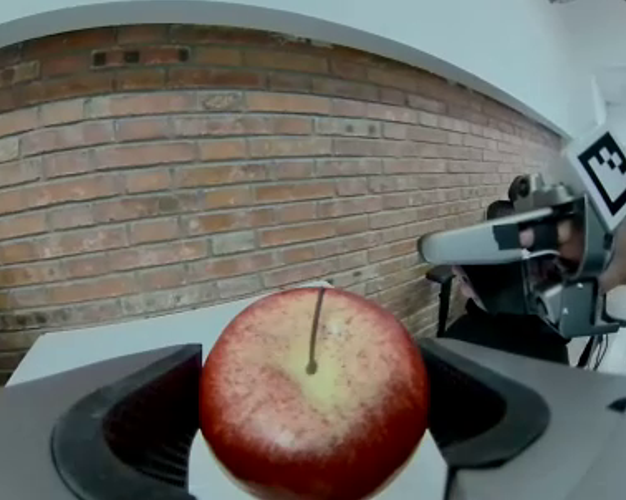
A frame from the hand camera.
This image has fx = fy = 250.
[request] What is the depth value of the apple near (312, 396)? Use mm. Tell me briefly. Write "unknown" for anything that's not in the picture.
[reply] 70 mm or so.
